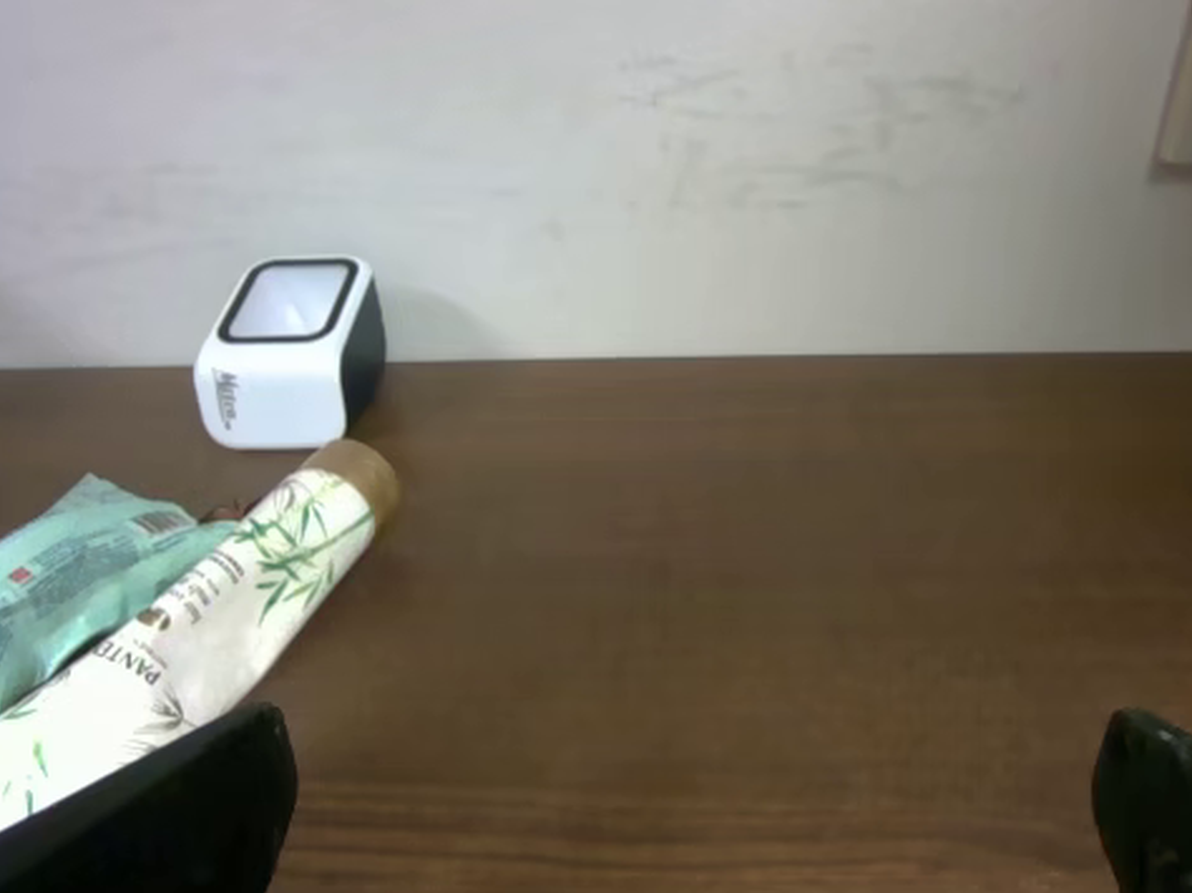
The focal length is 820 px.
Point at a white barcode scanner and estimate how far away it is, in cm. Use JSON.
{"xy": [290, 355], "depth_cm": 49.1}
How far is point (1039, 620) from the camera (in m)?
0.36
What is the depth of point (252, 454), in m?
0.51
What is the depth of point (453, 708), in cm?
32.4
